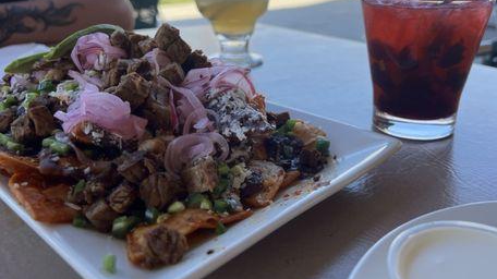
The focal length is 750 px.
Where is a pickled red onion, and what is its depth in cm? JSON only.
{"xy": [102, 114], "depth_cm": 46.4}
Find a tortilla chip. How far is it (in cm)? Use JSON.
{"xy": [180, 226], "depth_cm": 42.4}
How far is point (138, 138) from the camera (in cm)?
47.0
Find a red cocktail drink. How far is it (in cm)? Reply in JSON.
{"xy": [421, 57], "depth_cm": 55.5}
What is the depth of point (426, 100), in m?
0.565
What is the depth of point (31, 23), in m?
0.836
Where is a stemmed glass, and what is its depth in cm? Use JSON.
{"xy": [232, 10], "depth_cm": 75.3}
